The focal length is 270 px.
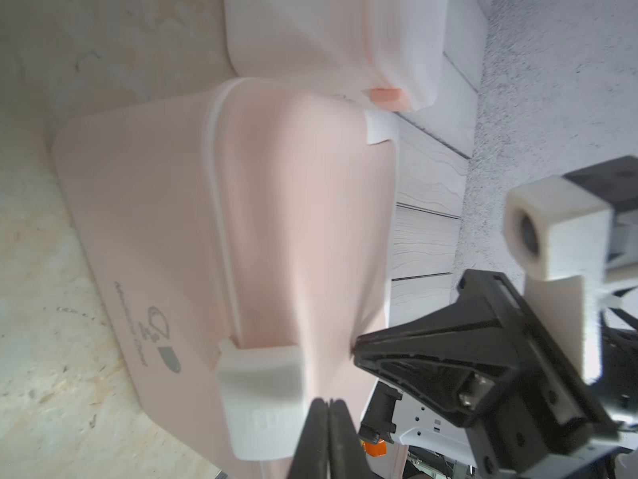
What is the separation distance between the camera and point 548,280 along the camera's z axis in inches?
4.04

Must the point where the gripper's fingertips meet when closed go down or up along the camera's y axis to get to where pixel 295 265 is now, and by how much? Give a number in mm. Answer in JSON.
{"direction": "up", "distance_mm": 46}

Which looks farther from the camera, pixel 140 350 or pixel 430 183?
pixel 430 183

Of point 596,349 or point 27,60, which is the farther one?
point 27,60

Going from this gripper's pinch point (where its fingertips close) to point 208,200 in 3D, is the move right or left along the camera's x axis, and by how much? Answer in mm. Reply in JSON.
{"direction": "left", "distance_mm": 36}

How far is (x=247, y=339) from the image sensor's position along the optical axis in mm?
102

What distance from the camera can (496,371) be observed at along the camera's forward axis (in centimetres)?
13.0

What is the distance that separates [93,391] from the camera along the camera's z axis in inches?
6.82

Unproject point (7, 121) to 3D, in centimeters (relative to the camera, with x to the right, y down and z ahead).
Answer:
(-14.9, -5.2, 13.1)

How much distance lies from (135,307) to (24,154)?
0.293ft

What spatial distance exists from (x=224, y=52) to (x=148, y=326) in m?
0.216

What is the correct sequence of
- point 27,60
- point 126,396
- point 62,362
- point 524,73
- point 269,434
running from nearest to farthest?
point 269,434 → point 27,60 → point 62,362 → point 126,396 → point 524,73

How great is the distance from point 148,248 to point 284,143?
0.271 ft

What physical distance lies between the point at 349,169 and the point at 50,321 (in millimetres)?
185

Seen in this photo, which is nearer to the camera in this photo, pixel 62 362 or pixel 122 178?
pixel 122 178

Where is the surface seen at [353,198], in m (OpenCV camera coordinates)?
(0.016, -0.017, 0.122)

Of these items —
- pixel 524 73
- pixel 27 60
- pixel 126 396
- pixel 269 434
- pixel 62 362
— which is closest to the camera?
pixel 269 434

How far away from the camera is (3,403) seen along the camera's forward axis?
137mm

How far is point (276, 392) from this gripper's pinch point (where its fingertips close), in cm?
1.8

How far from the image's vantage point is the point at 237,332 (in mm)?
101

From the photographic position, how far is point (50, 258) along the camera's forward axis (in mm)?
149

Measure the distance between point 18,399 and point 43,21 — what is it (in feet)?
0.606

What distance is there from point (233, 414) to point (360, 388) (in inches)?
3.74

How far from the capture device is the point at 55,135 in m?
0.146

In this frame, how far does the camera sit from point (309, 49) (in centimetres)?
20.5

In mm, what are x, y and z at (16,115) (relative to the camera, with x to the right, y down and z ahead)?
(-147, -56, 133)

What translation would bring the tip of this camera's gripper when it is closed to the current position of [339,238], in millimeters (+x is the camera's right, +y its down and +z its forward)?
(8, -55, 22)
